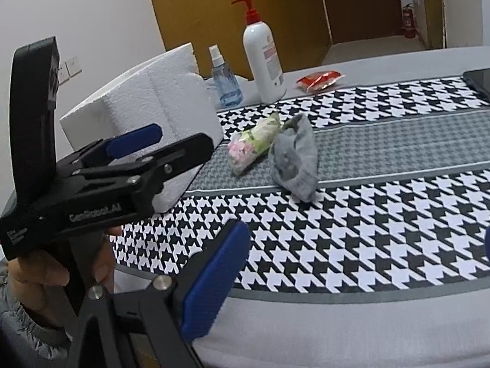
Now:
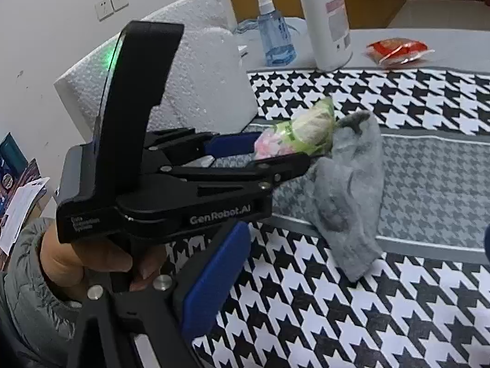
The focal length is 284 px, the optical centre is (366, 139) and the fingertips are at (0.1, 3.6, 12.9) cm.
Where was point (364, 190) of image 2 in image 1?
[305, 157]
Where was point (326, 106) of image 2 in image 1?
[273, 117]
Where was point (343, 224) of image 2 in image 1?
[294, 170]
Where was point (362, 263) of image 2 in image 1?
[309, 185]
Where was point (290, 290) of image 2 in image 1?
[267, 222]
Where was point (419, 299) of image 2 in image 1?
[349, 206]
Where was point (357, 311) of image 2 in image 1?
[312, 221]
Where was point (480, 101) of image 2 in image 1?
[380, 101]
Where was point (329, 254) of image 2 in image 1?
[289, 198]
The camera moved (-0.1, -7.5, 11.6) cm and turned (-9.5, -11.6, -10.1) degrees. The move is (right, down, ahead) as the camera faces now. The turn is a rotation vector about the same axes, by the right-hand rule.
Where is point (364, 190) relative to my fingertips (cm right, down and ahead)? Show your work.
In image 1: (305, 157)
Lens distortion: small
Corrected for the turn = (305, 157) rotated by (9.5, 11.6, 10.1) degrees = (365, 104)
Disparity in y = 104 − 190 = -86 px
Pixels from centre = 104 − 139 = -35 px
Depth = (focal length × move down − pixels from centre × move ahead) / disparity = (284 × (-7.5) − (-35) × 11.6) / (-86) = (-2130 − (-406)) / (-86) = -1724 / (-86) = 20.0 cm
Right of the camera = (x − centre x) × depth / focal length = (364 − 366) × 20.0 / 284 = -0.1 cm
Down from the camera = (y − centre y) × depth / focal length = (190 − 139) × 20.0 / 284 = 3.6 cm
Offset = (right, down, depth) − fingertips = (-0.1, 3.6, 20.0) − (0.1, 3.6, 12.9) = (-0.2, 0.0, 7.1) cm
Would closing now pinch that exact spot? no
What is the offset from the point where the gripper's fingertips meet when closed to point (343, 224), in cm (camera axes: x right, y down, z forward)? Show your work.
In image 1: (294, 170)
Lens distortion: small
Corrected for the turn = (294, 170) rotated by (9.5, 11.6, 10.1) degrees = (353, 115)
Disparity in y = 115 − 224 = -109 px
Pixels from centre = 115 − 139 = -24 px
Depth = (focal length × move down − pixels from centre × move ahead) / disparity = (284 × (-7.5) − (-24) × 11.6) / (-109) = (-2130 − (-278.4)) / (-109) = -1851.6 / (-109) = 17.0 cm
Right of the camera ≈ -1.5 cm
Down from the camera ≈ 5.3 cm
Offset = (right, down, depth) − fingertips = (-1.5, 5.3, 17.0) − (0.1, 3.6, 12.9) = (-1.6, 1.7, 4.1) cm
Would closing now pinch that exact spot? no
